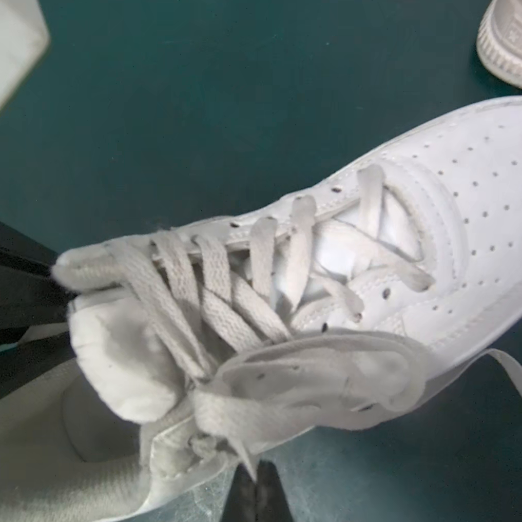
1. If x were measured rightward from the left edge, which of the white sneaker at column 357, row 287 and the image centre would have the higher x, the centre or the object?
the object
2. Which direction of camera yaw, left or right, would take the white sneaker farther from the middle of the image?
left
